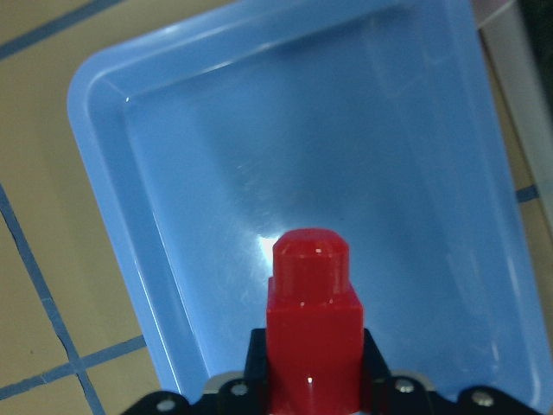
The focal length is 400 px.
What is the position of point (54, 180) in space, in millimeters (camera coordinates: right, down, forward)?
(-166, -21, 296)

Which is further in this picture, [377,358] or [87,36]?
[87,36]

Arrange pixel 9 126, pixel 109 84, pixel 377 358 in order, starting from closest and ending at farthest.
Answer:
pixel 377 358
pixel 109 84
pixel 9 126

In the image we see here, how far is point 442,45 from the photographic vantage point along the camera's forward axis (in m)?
0.26

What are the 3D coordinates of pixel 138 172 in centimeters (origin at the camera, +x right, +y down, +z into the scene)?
(-10.2, -2.7, 29.1)

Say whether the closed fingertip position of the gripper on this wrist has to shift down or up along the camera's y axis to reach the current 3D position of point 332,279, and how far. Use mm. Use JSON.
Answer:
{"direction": "up", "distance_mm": 34}

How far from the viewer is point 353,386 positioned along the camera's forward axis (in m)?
0.13

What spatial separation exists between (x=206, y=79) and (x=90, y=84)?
0.250 feet

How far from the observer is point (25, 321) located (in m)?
0.31

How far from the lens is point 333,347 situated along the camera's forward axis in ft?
0.43

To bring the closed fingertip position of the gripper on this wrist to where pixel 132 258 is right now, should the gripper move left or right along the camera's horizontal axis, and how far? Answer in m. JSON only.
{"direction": "left", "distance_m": 0.110}

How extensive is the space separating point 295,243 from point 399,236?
0.17m

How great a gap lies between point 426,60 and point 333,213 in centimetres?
12.2

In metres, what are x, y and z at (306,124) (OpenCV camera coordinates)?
(0.019, -0.060, 0.284)

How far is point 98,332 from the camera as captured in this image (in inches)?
12.09

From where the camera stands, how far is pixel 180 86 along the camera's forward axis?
285 mm

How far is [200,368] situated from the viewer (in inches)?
11.87

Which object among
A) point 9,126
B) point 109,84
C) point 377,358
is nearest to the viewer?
point 377,358

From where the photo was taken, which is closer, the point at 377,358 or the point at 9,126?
the point at 377,358

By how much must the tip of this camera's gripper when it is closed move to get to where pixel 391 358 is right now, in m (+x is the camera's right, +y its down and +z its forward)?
(0.072, 0.054, 0.138)

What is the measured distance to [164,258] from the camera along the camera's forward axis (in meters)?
0.29

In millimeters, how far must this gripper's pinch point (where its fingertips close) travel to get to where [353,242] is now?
141

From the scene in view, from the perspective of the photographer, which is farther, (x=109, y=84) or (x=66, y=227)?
(x=66, y=227)

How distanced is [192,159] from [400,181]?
5.91 inches

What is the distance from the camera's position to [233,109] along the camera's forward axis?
0.28 m

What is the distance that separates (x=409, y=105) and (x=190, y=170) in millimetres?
161

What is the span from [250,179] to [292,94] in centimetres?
6.7
